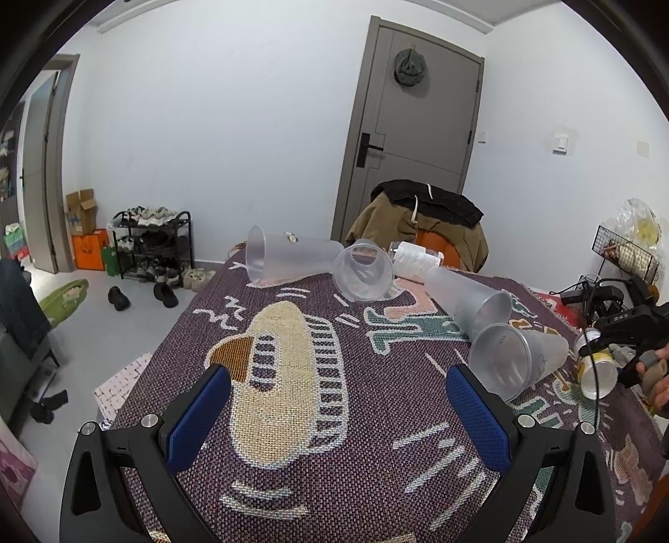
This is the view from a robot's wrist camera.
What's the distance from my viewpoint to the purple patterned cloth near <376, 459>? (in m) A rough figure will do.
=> Approximately 0.17 m.
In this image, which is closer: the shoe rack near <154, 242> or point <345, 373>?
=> It's point <345, 373>.
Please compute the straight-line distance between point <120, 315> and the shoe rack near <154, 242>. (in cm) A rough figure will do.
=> approx 55 cm
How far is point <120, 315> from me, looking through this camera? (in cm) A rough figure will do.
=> Around 117 cm.
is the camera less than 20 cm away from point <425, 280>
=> No.
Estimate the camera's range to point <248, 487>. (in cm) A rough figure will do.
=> Its depth is about 13 cm.
